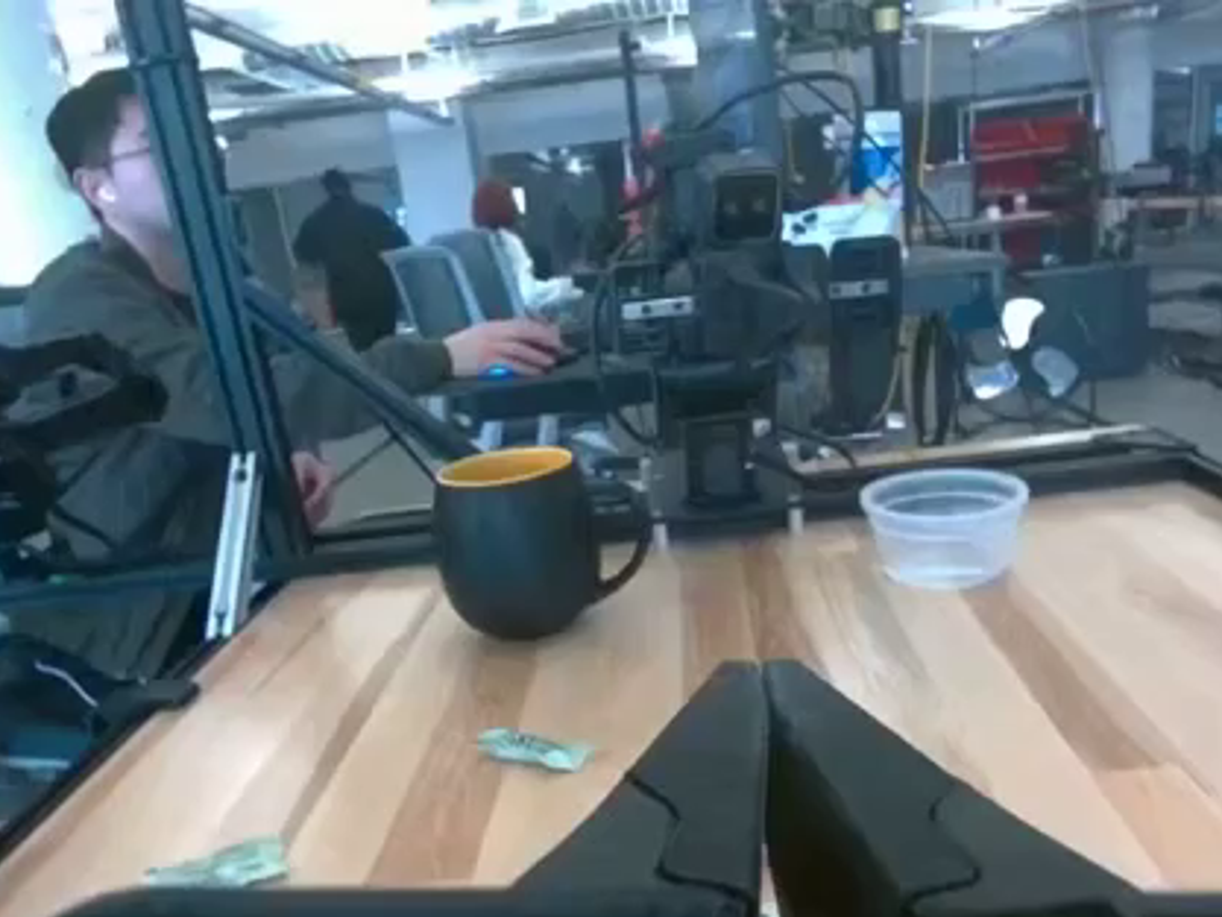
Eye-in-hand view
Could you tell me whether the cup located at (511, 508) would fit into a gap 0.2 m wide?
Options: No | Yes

Yes

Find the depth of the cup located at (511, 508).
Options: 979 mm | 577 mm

577 mm

